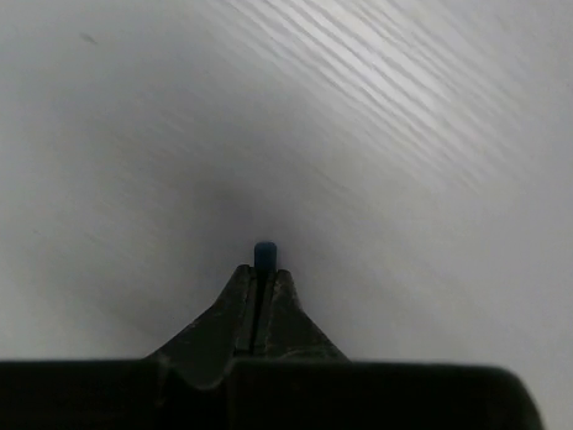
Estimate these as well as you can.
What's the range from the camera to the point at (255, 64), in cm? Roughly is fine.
Approx. 14cm.
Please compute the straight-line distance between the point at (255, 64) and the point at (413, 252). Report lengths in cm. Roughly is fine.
Approx. 8cm.
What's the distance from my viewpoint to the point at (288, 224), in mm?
Approx. 151mm.
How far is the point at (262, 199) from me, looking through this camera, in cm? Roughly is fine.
Approx. 15cm.
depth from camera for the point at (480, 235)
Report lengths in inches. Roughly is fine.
Approx. 6in.
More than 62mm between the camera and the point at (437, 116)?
Yes.
